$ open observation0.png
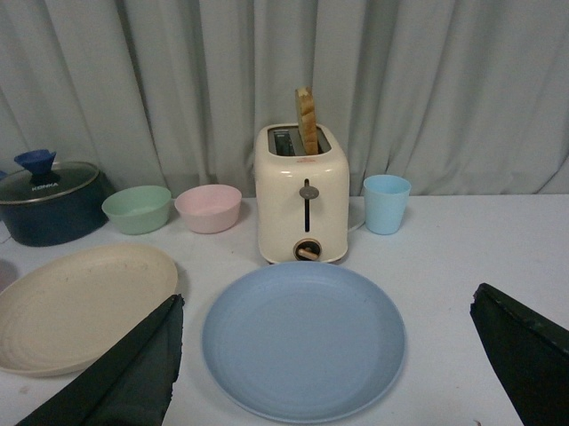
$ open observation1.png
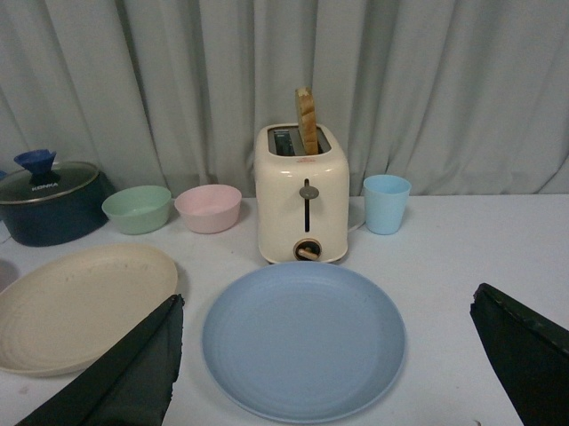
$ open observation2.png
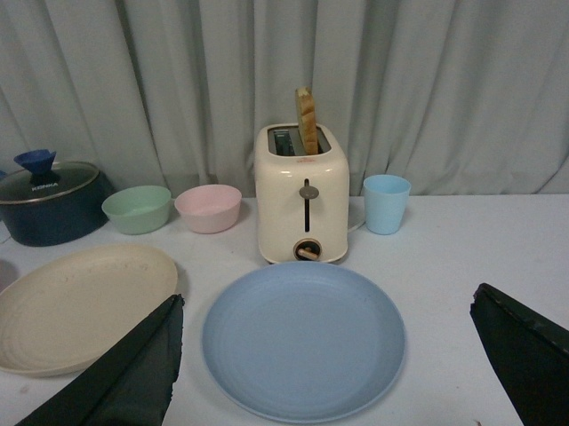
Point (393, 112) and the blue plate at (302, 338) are 0.41 m apart.
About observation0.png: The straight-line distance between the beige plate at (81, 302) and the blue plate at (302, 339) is 0.30 m.
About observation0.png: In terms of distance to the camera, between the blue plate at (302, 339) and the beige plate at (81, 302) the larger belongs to the beige plate.
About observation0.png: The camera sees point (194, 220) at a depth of 0.61 m.
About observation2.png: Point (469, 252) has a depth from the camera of 0.56 m.
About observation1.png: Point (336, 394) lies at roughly 0.35 m from the camera.
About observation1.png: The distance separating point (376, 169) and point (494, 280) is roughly 0.28 m.
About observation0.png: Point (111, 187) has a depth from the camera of 0.71 m.
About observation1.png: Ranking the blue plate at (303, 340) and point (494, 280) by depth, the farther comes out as point (494, 280).
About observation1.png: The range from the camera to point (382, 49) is 0.57 m.
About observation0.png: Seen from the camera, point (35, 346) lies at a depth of 0.41 m.
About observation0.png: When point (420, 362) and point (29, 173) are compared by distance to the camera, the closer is point (420, 362).
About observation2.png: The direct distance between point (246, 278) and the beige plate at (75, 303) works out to 0.23 m.
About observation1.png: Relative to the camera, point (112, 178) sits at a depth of 0.70 m.
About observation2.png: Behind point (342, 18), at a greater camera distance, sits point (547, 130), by 0.10 m.
